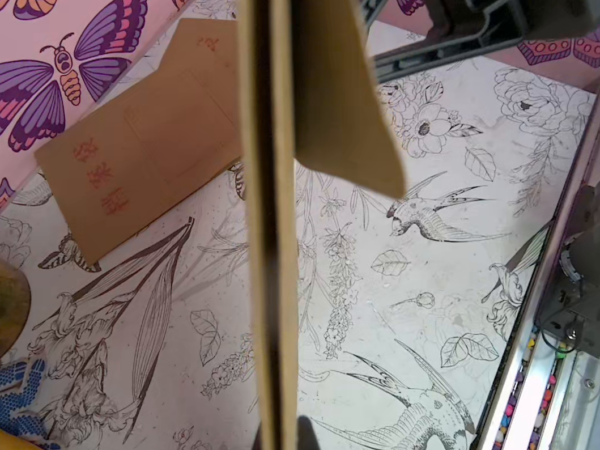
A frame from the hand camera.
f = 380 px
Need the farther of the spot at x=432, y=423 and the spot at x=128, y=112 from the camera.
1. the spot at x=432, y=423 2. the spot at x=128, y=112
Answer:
2.
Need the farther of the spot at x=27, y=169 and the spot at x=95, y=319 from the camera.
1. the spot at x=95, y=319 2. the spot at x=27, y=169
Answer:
2.
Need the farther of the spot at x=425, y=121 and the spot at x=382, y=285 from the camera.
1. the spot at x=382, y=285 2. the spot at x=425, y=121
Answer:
2.
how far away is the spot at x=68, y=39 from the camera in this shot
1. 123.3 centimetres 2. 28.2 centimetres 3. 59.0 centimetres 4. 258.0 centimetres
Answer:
3.
